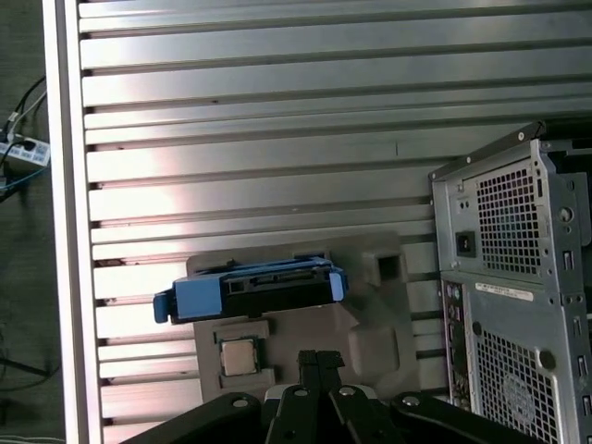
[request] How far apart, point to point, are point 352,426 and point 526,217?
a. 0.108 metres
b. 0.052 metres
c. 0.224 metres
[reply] c
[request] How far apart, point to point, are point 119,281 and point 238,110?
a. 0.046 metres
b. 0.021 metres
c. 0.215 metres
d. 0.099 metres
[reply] c
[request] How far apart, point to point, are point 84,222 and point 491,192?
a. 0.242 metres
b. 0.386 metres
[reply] b
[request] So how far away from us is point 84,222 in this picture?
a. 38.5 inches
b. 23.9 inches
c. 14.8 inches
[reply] c
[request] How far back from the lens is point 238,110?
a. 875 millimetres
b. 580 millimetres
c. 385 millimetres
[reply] c
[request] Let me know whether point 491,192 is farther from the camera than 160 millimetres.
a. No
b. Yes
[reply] b
